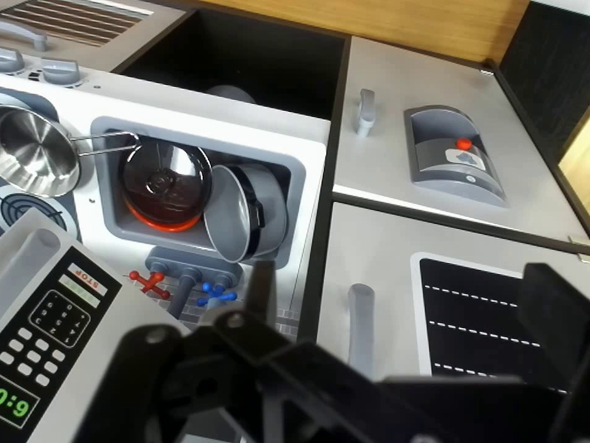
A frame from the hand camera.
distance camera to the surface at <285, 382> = 8.8cm.
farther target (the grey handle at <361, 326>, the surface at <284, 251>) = The surface at <284, 251>.
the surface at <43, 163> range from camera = 56.4cm.
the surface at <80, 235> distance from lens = 64.7cm.
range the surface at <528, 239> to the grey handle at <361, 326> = 24.8cm.
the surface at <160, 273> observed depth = 59.2cm.
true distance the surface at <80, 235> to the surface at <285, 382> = 63.3cm.
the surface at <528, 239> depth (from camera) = 44.5cm.
